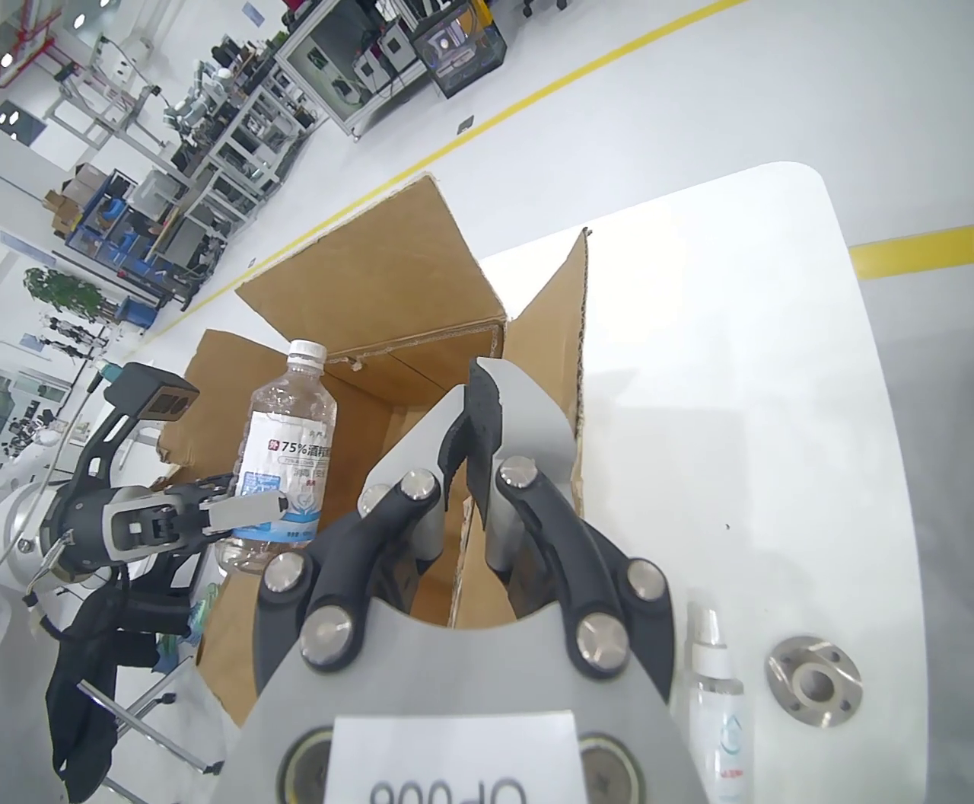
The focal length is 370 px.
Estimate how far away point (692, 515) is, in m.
0.304
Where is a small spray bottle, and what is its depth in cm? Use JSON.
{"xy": [718, 725], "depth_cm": 22.5}
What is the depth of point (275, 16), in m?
3.875
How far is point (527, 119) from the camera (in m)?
1.839
